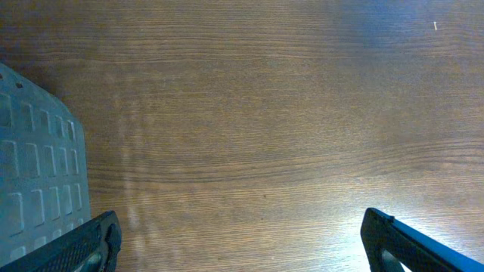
[request] How far left/right must the TCP travel to sit in line with the grey bin at <44, 195>?
Options: left: 17.4 centimetres | right: 17.4 centimetres
[reply] left: 17.4 centimetres
[request] how far ahead along the gripper direction is the grey bin at <44, 195>
Options: 4.4 centimetres | 9.8 centimetres | 6.6 centimetres
[reply] 9.8 centimetres
